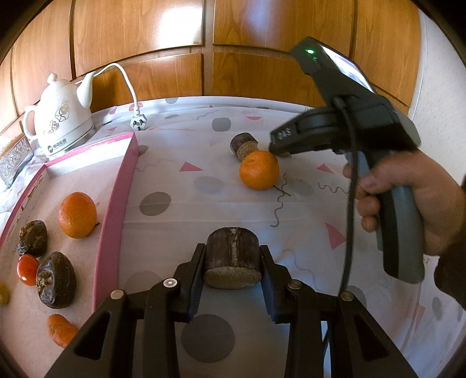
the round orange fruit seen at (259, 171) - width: 39 mm
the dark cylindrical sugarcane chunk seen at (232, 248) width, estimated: 31 mm
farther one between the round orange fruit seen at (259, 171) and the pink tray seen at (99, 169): the pink tray
